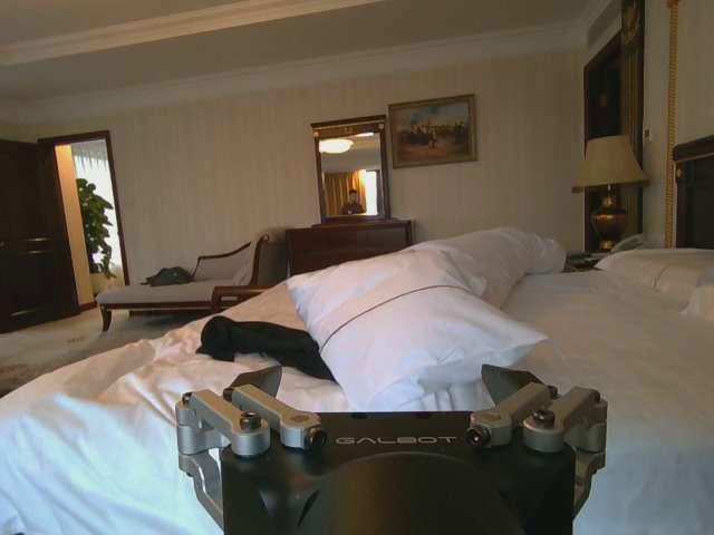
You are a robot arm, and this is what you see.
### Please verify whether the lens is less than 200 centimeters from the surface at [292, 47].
No.

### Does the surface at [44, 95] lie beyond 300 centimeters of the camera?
Yes.

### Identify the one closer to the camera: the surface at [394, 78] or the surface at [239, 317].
surface at [239, 317]

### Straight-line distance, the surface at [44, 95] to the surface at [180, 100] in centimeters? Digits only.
142

